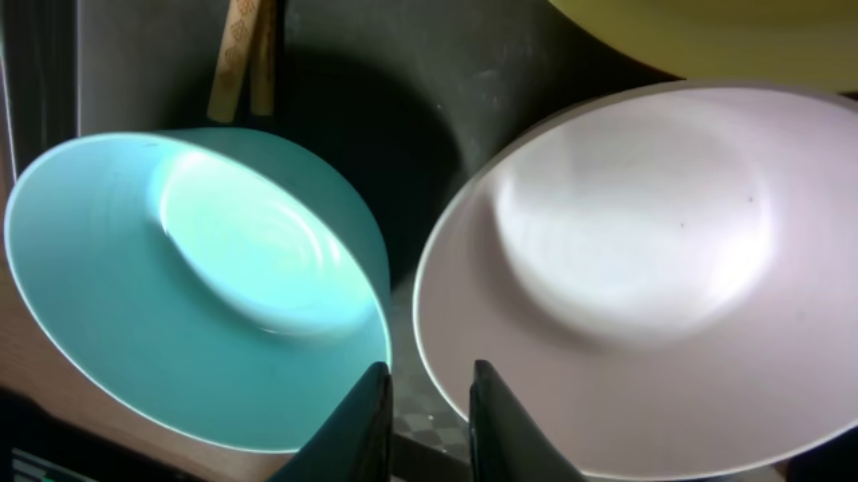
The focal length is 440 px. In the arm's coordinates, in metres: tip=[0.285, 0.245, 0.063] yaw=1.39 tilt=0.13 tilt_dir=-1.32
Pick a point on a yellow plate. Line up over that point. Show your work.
Yellow plate: pixel (779, 40)
Spot straight below the gripper: (445, 269)
Gap right in the picture ~ 0.085 m
Gap up in the picture ~ 0.068 m
Picture right, in the arm's axes = (cos(yaw), sin(yaw)) = (cos(1.39), sin(1.39)) = (0.180, 0.984)
Picture up, in the arm's axes = (-sin(yaw), cos(yaw)) = (-0.984, 0.180)
Move = gap right * picture right + gap up * picture up = 0.085 * (0.180, 0.984) + 0.068 * (-0.984, 0.180) = (-0.052, 0.096) m
Target = tip + move = (0.285, 0.245) + (-0.052, 0.096) = (0.233, 0.341) m
Distance to move = sqrt((-0.052)**2 + 0.096**2) = 0.109 m
Lined up to begin with (within 0.02 m)? 0.109 >= 0.02, so no
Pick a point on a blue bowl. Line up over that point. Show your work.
Blue bowl: pixel (197, 256)
Spot straight below the gripper: (445, 269)
Gap right in the picture ~ -0.102 m
Gap up in the picture ~ -0.014 m, after correcting for the viewing angle (in raw pixels, the point is above the landing spot)
Picture right, in the arm's axes = (cos(yaw), sin(yaw)) = (cos(1.39), sin(1.39)) = (0.180, 0.984)
Picture up, in the arm's axes = (-sin(yaw), cos(yaw)) = (-0.984, 0.180)
Move = gap right * picture right + gap up * picture up = -0.102 * (0.180, 0.984) + (-0.014) * (-0.984, 0.180) = (-0.005, -0.103) m
Target = tip + move = (0.285, 0.245) + (-0.005, -0.103) = (0.280, 0.142) m
Distance to move = sqrt((-0.005)**2 + (-0.103)**2) = 0.103 m
Lined up to begin with (within 0.02 m)? 0.103 >= 0.02, so no
